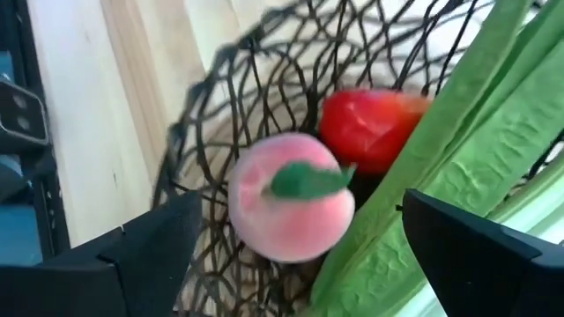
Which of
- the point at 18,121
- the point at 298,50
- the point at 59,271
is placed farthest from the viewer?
the point at 298,50

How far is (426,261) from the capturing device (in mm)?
91

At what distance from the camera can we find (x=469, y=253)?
0.073m

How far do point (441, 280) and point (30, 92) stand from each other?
300 mm

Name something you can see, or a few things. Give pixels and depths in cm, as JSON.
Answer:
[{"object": "red pepper", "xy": [374, 128], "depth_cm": 19.4}, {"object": "pink peach", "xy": [291, 207], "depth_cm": 15.2}]

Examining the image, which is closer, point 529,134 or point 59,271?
point 59,271

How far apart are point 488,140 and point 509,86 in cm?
3.1

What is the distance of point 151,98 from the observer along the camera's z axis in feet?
0.825

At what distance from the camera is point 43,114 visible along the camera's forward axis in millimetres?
233

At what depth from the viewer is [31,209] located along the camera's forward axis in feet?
0.717

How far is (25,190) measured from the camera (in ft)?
0.728

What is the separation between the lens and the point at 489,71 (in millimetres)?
154

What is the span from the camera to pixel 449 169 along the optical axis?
154 mm

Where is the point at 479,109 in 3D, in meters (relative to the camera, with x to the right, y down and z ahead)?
(0.109, -0.028, 0.155)

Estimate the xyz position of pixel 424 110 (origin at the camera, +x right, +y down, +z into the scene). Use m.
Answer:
(0.100, -0.034, 0.198)

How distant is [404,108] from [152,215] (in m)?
0.176

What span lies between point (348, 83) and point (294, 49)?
0.205 ft

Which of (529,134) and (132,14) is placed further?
(132,14)
